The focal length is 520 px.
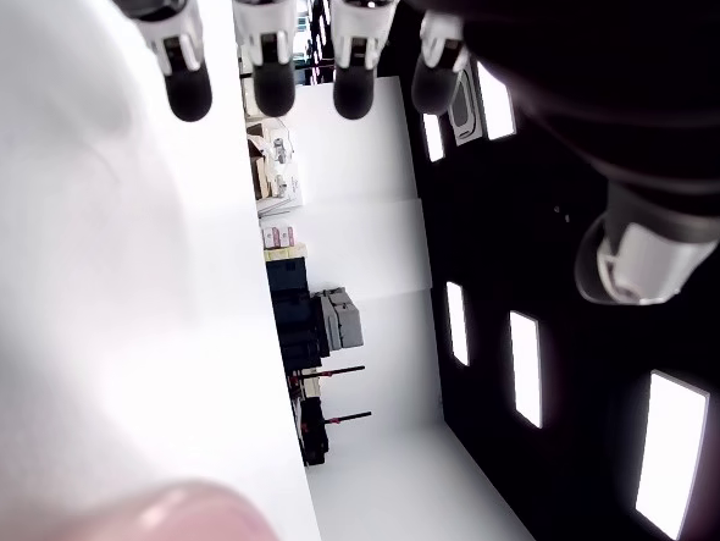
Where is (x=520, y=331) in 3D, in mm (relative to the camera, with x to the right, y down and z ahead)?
(883, 337, 2704)

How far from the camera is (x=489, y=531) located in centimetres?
269.3

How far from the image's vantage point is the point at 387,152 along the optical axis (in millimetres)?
3650

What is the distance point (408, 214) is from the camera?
3711mm

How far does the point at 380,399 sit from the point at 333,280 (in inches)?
38.06

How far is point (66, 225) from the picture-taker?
2.75 inches

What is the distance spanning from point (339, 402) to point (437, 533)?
130.4 centimetres

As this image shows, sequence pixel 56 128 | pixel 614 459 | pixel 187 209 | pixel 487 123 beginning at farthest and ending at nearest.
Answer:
pixel 487 123 > pixel 614 459 > pixel 187 209 > pixel 56 128

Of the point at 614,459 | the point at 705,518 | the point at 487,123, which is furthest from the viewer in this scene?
the point at 487,123

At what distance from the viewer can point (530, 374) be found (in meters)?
2.643

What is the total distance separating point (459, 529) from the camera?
2.740 metres

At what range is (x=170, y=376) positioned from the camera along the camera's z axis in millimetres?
118

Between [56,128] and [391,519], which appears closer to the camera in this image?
[56,128]

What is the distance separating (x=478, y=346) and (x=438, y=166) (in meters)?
1.243

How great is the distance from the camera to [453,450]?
339.6 cm

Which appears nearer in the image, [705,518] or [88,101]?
[88,101]

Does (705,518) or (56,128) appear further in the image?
(705,518)

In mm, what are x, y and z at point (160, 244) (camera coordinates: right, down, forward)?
(-50, -6, 122)

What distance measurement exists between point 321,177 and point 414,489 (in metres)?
2.226

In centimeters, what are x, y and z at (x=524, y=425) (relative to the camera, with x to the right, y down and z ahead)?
(95.3, 90.1, 274.7)

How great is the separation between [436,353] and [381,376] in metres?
0.450

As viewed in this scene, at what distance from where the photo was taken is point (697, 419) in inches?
57.03

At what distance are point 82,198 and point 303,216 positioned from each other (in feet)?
11.614
